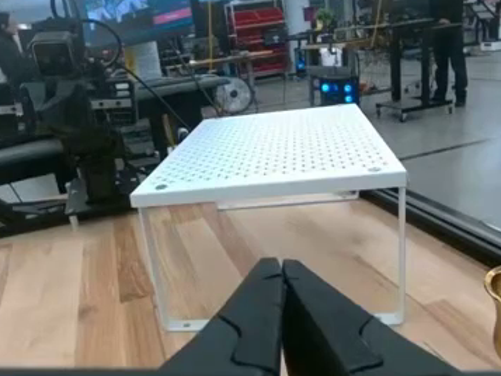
Would lining up on the white stand at 310,150 mean heading right? True or false? True.
Along the gripper's pointing direction, how far is the fingertip plane from the white stand at 310,150? Roughly 0.32 metres.
